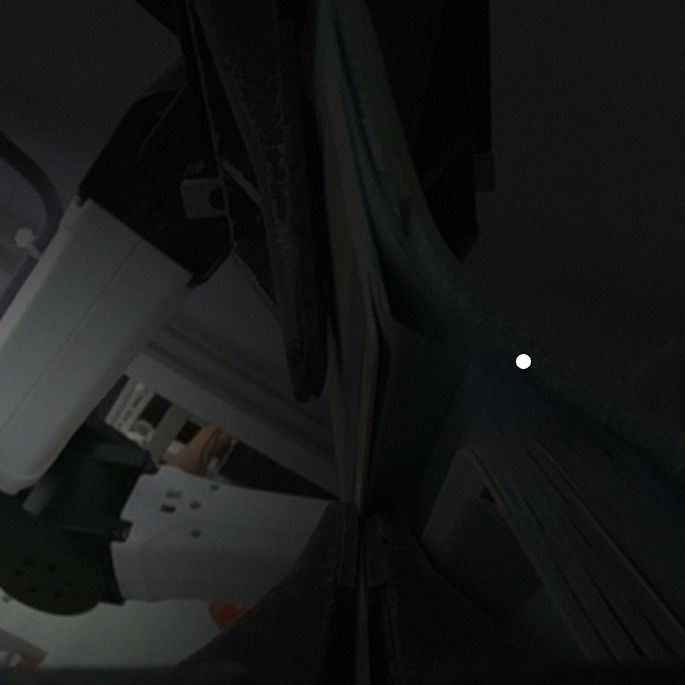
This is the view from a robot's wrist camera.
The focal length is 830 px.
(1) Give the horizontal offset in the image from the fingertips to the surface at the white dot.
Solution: 1.8 cm to the right
